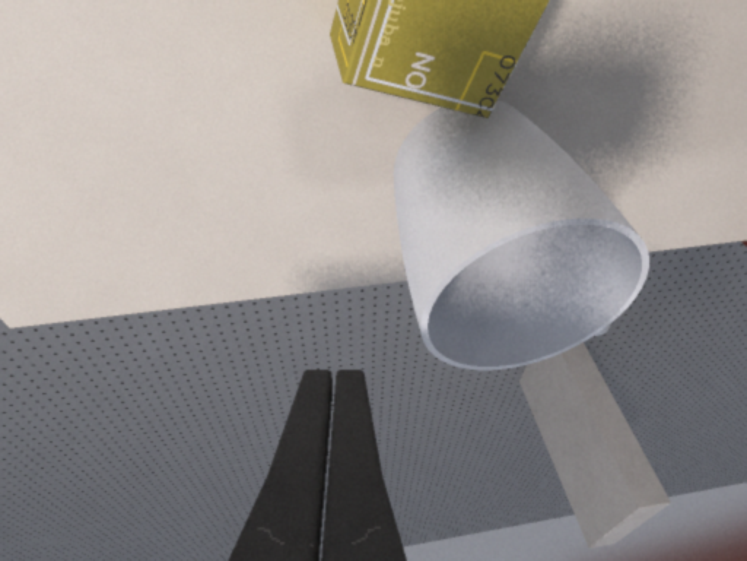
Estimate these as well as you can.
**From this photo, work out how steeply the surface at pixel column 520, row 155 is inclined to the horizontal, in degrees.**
86

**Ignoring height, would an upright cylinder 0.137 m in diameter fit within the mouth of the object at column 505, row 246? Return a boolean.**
False

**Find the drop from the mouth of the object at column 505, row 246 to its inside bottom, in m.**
0.073

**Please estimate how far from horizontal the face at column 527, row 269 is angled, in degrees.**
85

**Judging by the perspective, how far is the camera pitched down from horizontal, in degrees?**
41

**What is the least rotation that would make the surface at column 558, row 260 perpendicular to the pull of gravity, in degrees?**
86

